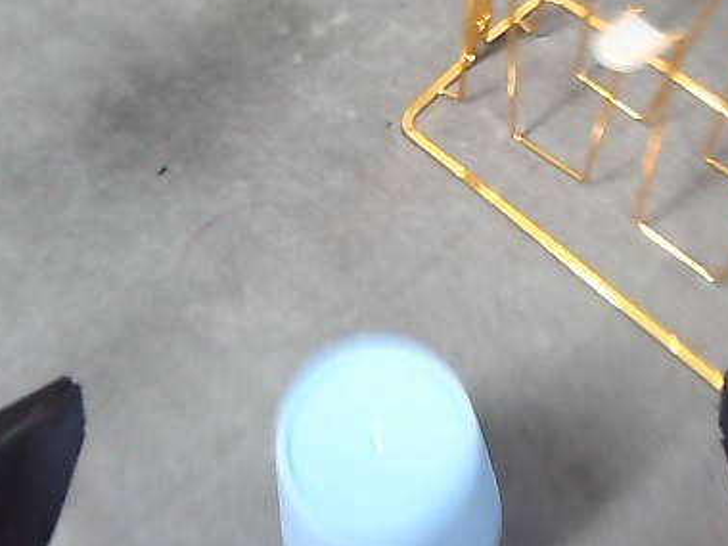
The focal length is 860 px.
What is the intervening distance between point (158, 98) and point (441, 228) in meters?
0.176

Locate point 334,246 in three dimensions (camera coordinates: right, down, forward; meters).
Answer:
(-0.015, -0.013, 0.430)

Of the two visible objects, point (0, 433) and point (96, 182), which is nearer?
point (0, 433)

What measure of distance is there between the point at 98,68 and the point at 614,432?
33.6cm

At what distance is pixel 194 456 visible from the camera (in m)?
0.394

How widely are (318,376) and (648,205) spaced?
0.789 ft

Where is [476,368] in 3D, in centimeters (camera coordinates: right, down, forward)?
(5.1, 4.4, 39.9)

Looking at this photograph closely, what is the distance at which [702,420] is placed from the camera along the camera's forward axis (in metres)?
0.380

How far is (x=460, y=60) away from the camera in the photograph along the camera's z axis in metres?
0.456

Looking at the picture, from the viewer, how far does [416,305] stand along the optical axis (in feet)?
1.357

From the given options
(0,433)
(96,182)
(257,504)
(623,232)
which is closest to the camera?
(0,433)

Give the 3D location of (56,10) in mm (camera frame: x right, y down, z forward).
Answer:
(-181, -155, 507)

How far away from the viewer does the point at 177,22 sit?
497 mm

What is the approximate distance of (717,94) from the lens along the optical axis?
44.9 cm

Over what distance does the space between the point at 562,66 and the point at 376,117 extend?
10.7 centimetres

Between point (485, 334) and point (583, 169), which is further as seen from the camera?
point (583, 169)

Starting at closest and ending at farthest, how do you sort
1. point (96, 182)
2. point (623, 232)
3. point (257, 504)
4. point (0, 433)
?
point (0, 433) → point (257, 504) → point (623, 232) → point (96, 182)

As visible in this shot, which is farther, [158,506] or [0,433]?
[158,506]

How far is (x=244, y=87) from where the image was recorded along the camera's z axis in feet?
1.557

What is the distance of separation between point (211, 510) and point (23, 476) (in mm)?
284

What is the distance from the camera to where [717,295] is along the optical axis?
402 millimetres

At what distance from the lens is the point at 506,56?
471mm

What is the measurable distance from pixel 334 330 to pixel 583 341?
4.56 inches
